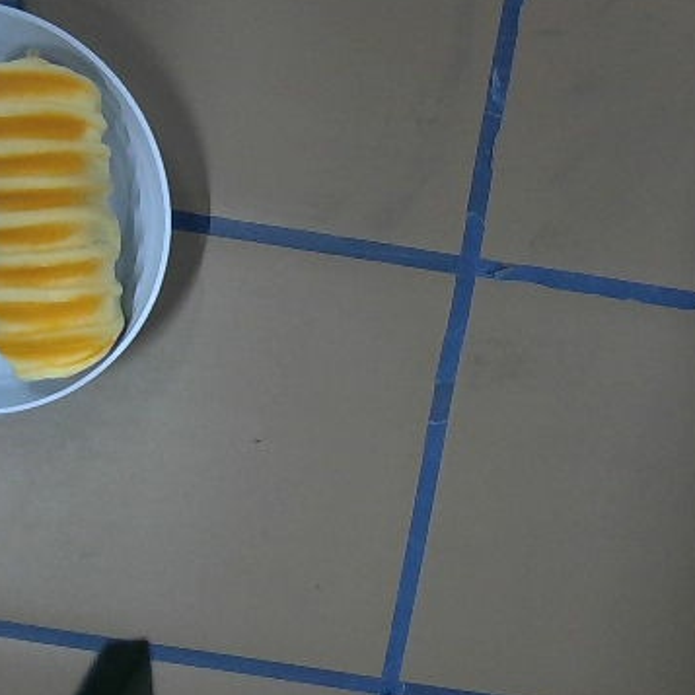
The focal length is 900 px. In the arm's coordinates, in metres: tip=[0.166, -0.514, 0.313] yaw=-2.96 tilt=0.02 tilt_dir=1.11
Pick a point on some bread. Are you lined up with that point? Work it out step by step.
Bread: pixel (43, 217)
Spot straight below the gripper: (386, 374)
Error right in the picture ≈ -0.159 m
Error up in the picture ≈ 0.084 m
Picture right, in the arm's axes = (cos(yaw), sin(yaw)) = (cos(-2.96), sin(-2.96)) = (-0.984, -0.181)
Picture up, in the arm's axes = (-sin(yaw), cos(yaw)) = (0.181, -0.984)
Move = error right × picture right + error up × picture up = -0.159 × (-0.984, -0.181) + 0.084 × (0.181, -0.984) = (0.172, -0.054) m
New position = tip + move = (0.166, -0.514) + (0.172, -0.054) = (0.338, -0.568) m
Length of the move = √(0.172² + (-0.054)²) = 0.180 m
Lined up (within 0.02 m)? 0.180 ≥ 0.02, so no
